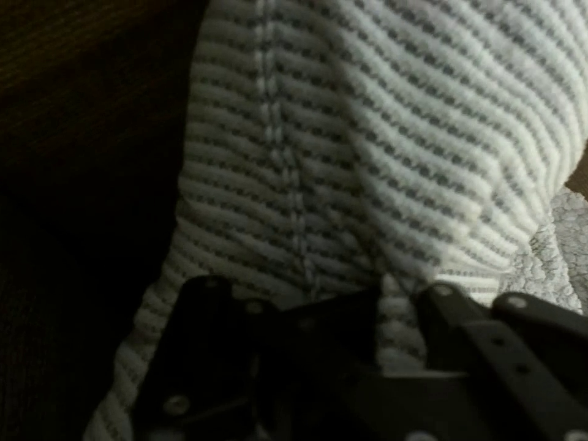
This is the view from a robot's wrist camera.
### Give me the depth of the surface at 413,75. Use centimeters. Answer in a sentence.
The surface at 413,75 has a depth from the camera of 13.0 cm.

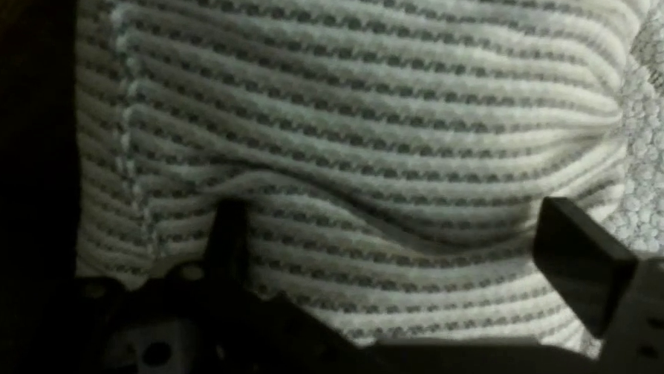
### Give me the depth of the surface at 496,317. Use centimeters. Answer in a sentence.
The surface at 496,317 has a depth from the camera of 16.4 cm.

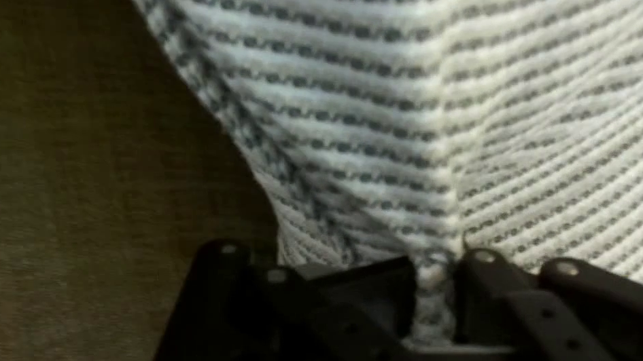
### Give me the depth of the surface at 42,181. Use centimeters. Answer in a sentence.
The surface at 42,181 has a depth from the camera of 23.7 cm.

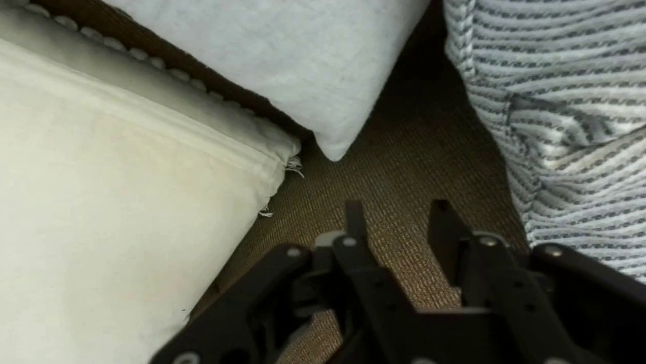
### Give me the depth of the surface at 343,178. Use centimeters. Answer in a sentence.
The surface at 343,178 has a depth from the camera of 38.3 cm.

